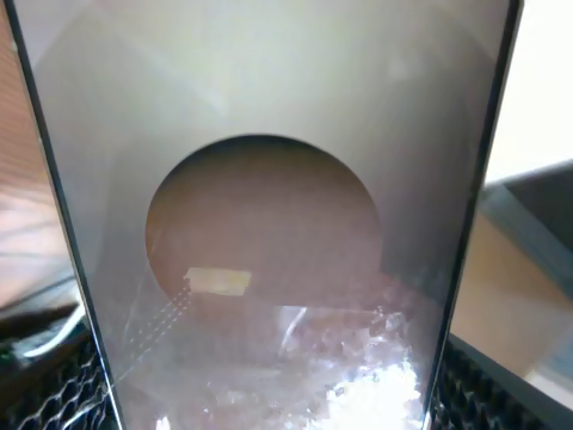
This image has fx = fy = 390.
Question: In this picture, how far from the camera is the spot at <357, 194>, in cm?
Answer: 7.2 centimetres

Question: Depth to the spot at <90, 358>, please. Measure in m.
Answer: 0.081 metres

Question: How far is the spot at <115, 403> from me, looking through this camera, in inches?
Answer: 3.6 inches

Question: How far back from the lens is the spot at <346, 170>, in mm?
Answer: 71 millimetres

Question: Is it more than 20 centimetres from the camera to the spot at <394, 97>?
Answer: No

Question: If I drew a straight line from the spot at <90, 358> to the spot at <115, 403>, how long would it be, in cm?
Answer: 1.7 centimetres

